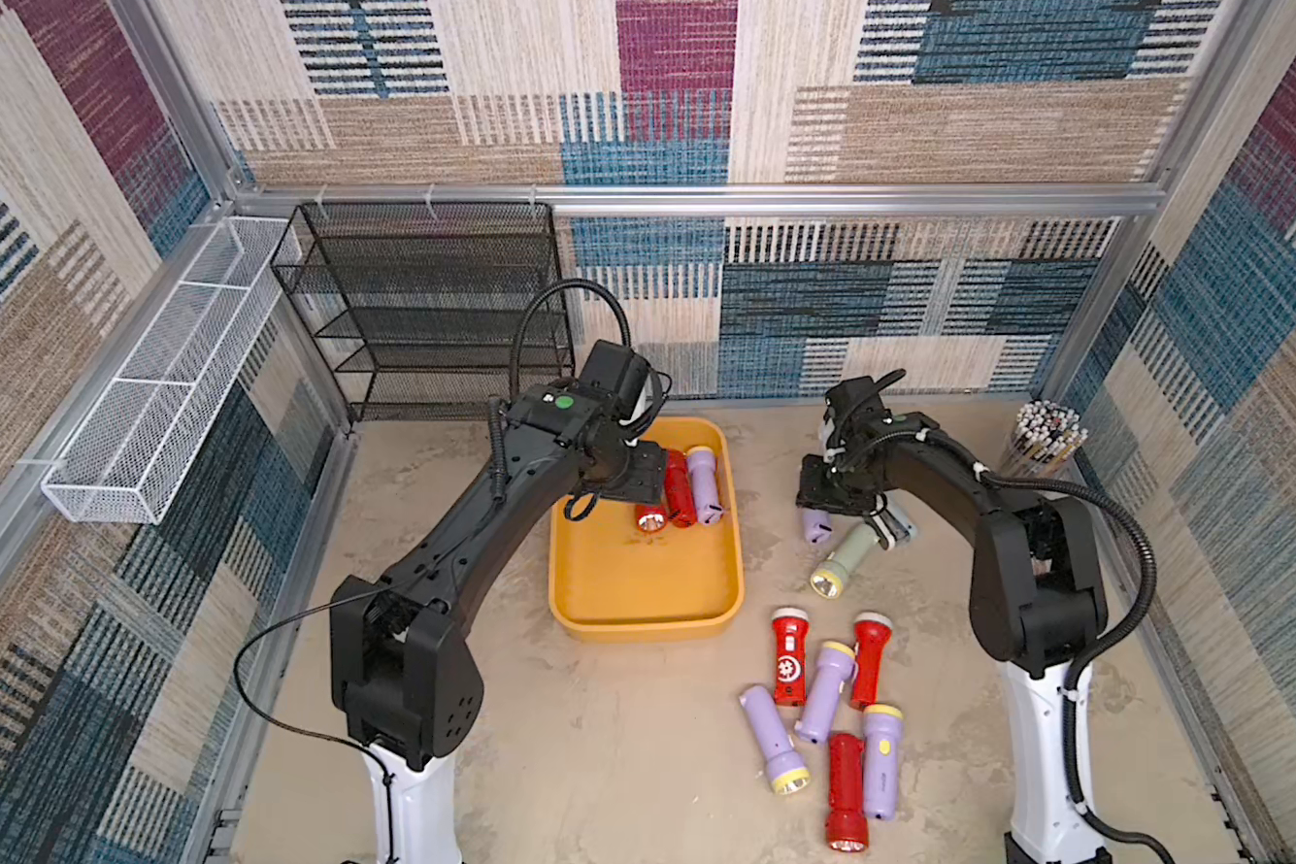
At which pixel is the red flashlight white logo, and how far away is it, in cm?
(789, 627), 93.4 cm
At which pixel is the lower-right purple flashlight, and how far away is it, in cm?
(883, 724), 84.4 cm
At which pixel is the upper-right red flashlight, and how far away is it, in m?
(870, 633), 0.926 m
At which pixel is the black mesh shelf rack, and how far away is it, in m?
(423, 308), 1.114 m
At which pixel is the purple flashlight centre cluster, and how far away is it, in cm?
(834, 667), 89.8 cm
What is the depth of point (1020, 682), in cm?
61.8
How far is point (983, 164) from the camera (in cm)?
94.8
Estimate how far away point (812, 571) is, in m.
0.996
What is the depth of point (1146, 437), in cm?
102.0
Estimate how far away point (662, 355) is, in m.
1.187
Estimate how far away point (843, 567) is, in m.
0.985
